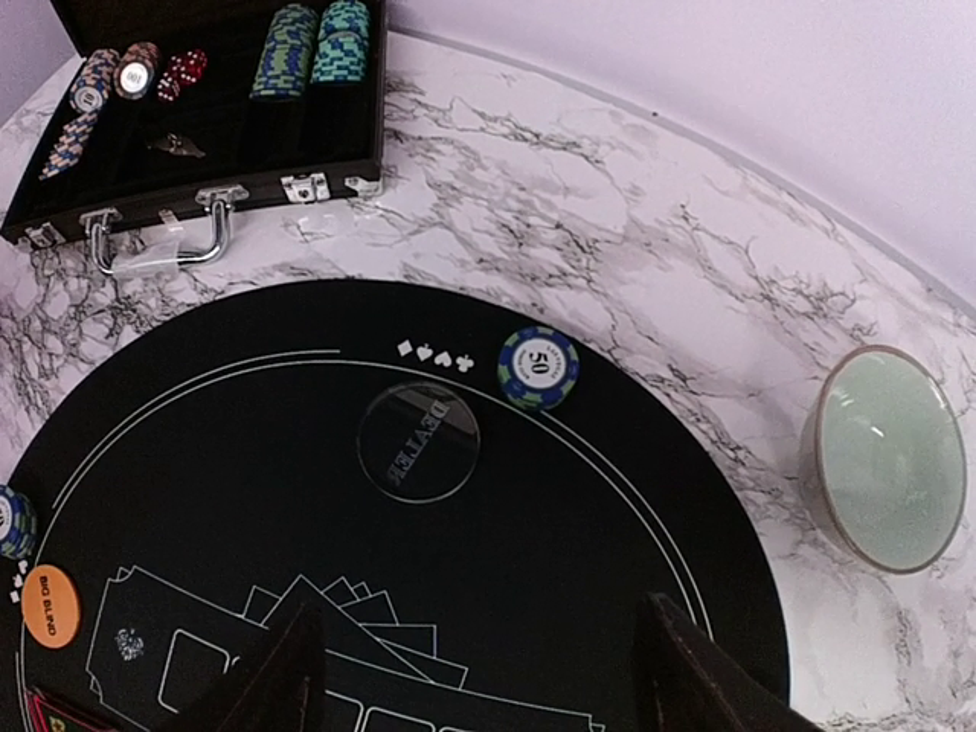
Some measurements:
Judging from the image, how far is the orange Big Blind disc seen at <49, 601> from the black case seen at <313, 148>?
Close to 32.2 centimetres.

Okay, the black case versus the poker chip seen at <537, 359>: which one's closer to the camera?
It's the poker chip.

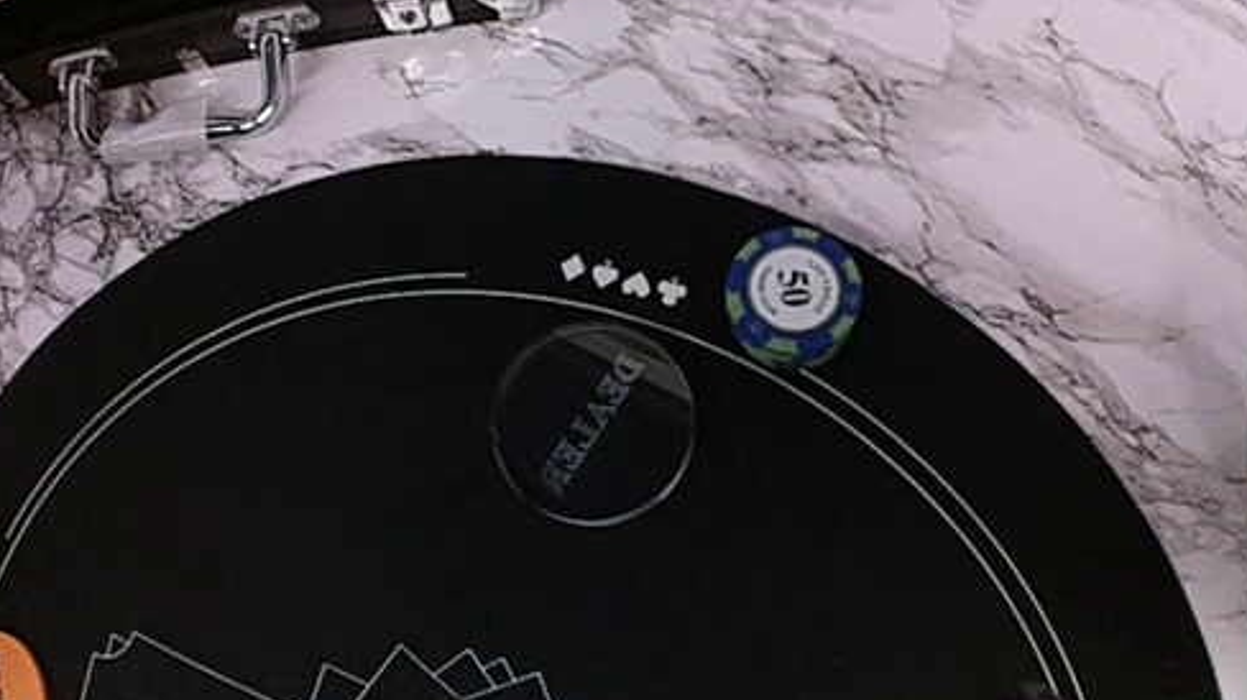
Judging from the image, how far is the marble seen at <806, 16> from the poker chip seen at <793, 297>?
Close to 12.6 centimetres.

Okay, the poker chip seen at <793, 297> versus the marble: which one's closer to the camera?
It's the poker chip.

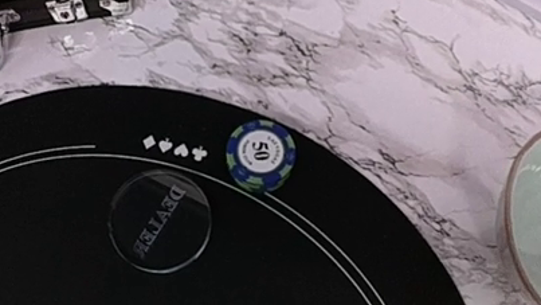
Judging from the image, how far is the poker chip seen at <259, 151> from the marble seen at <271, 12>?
Close to 12.2 centimetres.

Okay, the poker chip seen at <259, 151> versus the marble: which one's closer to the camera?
It's the poker chip.

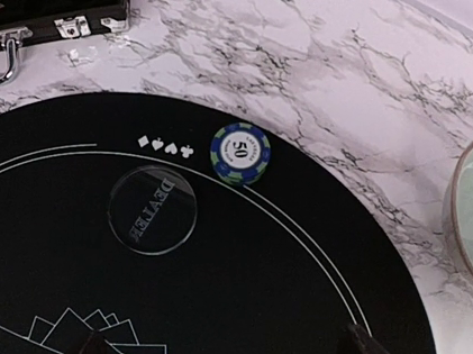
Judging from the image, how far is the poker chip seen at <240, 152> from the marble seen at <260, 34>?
Close to 12.1 centimetres.

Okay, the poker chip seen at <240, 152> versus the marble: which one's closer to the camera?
It's the poker chip.

